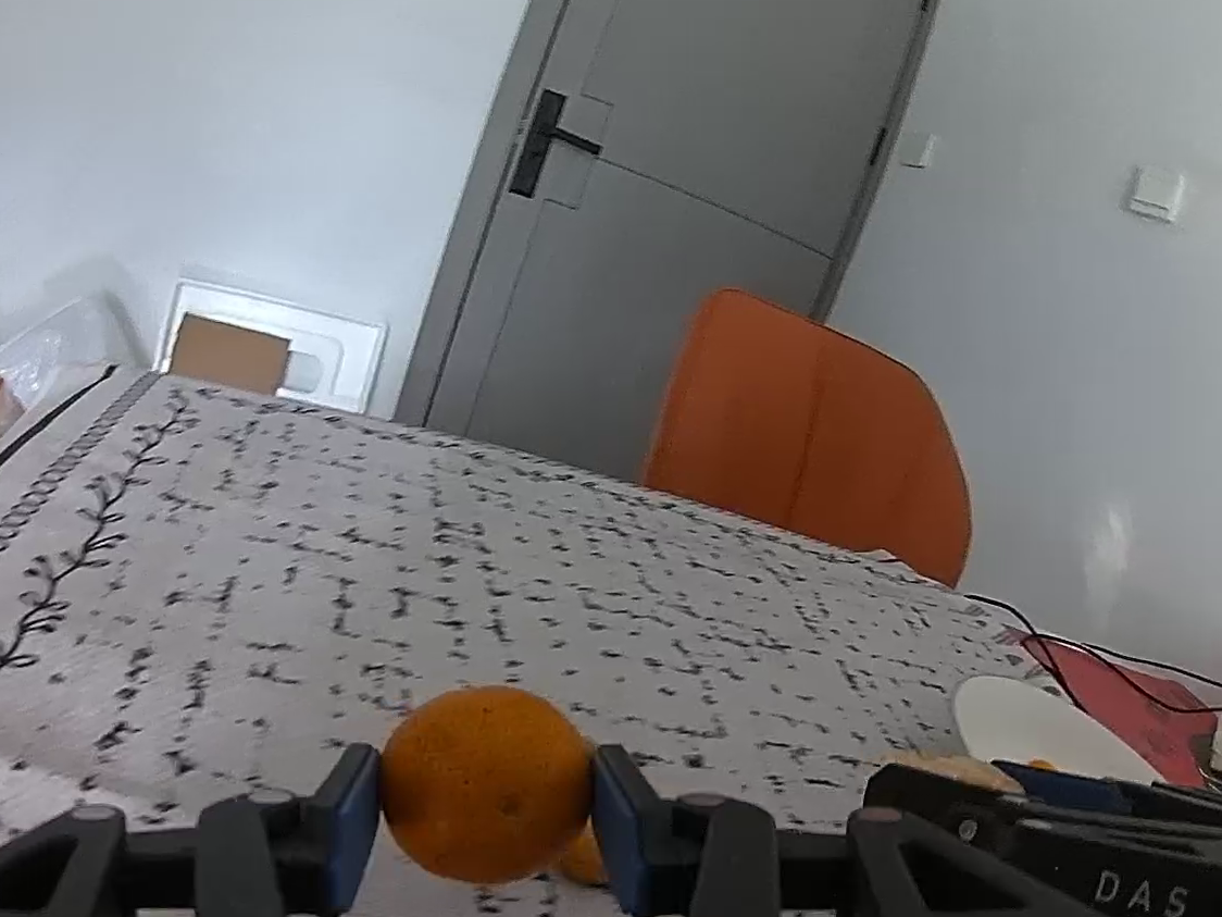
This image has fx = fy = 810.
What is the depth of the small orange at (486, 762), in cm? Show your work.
True size ≈ 3.4 cm
Edge pixels: (486, 688), (486, 883)
Apparent size = 883 − 688 = 195 px
Distance = focal length × true size / apparent size = 810 × 3.4 / 195 = 14.1 cm
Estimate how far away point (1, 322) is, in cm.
152.5
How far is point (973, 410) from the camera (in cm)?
123.5
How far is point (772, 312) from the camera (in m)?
0.828
